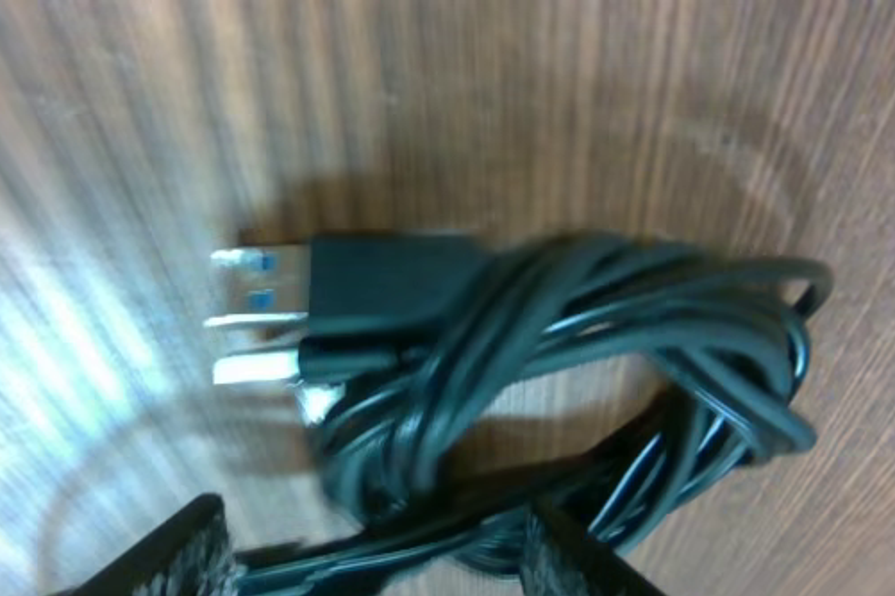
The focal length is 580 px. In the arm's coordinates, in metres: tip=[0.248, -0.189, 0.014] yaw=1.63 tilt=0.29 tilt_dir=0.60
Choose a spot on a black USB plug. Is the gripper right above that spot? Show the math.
Black USB plug: at (367, 288)
Where the gripper would land: (363, 453)
Offset right in the image ≈ 0.001 m
Offset up in the image ≈ 0.034 m
Image right, in the arm's axes = (cos(yaw), sin(yaw)) = (cos(1.63), sin(1.63)) = (-0.059, 0.998)
Image up, in the arm's axes = (-sin(yaw), cos(yaw)) = (-0.998, -0.059)
Move = offset right × image right + offset up × image up = 0.001 × (-0.059, 0.998) + 0.034 × (-0.998, -0.059) = (-0.034, -0.001) m
Target = tip + move = (0.248, -0.189) + (-0.034, -0.001) = (0.214, -0.190) m
Length of the move = √((-0.034)² + (-0.001)²) = 0.034 m
Lined up (within 0.02 m)? 0.034 ≥ 0.02, so no
